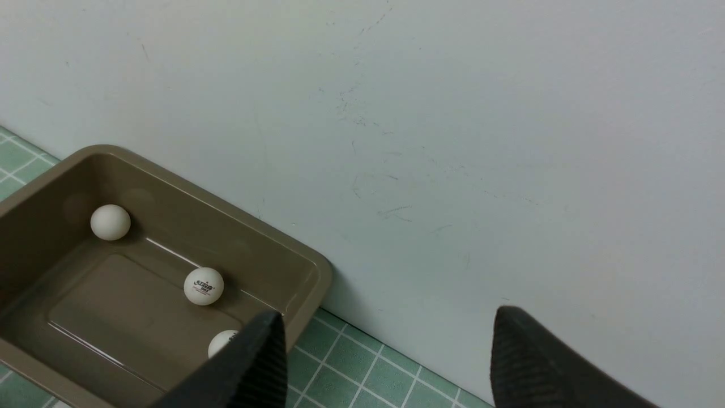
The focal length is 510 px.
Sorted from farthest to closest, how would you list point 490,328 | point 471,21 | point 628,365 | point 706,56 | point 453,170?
point 490,328 → point 628,365 → point 453,170 → point 471,21 → point 706,56

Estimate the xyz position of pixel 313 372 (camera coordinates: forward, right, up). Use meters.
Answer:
(0.538, -0.063, -0.167)

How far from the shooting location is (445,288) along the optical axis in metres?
0.474

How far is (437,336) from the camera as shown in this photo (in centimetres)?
52.7

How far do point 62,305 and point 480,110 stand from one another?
45.0cm

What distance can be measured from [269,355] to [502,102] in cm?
26.9

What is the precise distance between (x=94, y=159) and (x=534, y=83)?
45.1cm

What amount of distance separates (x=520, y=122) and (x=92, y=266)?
0.467 m

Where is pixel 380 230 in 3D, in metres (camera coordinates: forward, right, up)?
(0.464, 0.006, -0.016)

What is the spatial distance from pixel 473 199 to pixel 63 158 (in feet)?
1.721

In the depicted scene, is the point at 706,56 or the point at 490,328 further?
the point at 490,328

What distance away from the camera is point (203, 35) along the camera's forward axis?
0.409m

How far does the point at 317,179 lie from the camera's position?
0.458 metres

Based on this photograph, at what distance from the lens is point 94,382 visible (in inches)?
18.83

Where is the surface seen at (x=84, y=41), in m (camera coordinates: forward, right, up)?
(0.479, -0.269, 0.160)

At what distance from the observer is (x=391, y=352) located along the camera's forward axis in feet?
1.885

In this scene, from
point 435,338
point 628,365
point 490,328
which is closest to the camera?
point 628,365

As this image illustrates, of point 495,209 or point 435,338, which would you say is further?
point 435,338

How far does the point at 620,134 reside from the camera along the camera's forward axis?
308 millimetres

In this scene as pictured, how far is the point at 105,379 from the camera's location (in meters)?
0.482

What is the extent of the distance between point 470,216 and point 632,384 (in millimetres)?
211

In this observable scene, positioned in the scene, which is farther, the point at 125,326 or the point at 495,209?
the point at 125,326

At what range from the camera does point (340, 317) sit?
0.586 meters
